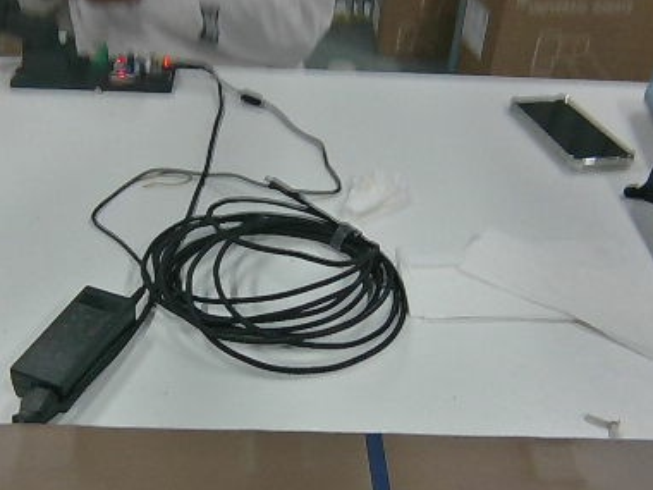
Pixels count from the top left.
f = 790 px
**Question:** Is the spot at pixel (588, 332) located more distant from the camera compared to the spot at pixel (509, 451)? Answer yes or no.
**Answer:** yes

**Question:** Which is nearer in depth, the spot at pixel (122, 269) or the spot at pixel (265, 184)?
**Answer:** the spot at pixel (122, 269)

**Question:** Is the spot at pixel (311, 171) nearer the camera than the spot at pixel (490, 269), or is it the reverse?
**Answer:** the spot at pixel (490, 269)

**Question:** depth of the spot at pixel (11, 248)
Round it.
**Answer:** around 71 centimetres

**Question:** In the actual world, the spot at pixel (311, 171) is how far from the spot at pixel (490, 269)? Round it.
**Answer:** around 23 centimetres

